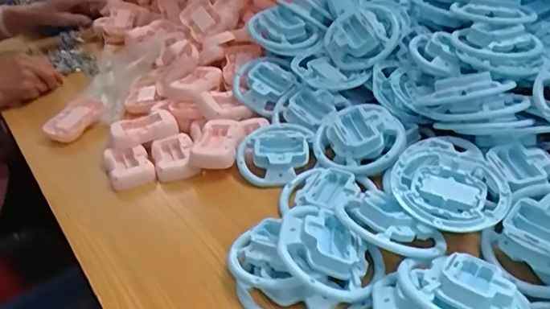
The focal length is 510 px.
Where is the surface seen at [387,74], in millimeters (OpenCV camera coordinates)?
(147, -104, 663)

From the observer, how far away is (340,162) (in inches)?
22.55

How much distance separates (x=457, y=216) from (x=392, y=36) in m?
0.30

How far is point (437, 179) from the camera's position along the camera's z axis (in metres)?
0.49

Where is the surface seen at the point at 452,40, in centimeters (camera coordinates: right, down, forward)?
(21.4, -13.7, 61.4)

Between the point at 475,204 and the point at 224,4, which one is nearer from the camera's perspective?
the point at 475,204

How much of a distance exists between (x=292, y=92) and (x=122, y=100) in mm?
287

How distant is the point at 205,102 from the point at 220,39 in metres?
0.14

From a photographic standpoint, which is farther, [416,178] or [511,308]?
[416,178]

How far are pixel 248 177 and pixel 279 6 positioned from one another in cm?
29.1

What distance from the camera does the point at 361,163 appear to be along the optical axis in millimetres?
567

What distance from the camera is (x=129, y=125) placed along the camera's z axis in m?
0.67

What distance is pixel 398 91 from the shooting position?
0.62 meters

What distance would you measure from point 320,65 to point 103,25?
60.3 centimetres

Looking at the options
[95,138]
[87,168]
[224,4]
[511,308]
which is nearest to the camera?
[511,308]

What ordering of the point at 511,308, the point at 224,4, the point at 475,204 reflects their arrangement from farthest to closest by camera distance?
1. the point at 224,4
2. the point at 475,204
3. the point at 511,308

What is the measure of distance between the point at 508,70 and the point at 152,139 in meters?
0.44

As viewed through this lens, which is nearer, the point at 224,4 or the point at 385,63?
the point at 385,63

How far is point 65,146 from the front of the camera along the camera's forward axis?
701 mm

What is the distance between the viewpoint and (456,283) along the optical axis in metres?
0.38

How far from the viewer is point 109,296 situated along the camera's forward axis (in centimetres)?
47.7

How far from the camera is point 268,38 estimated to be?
750 mm

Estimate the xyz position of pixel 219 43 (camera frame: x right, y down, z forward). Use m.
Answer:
(-0.085, -0.170, 0.775)
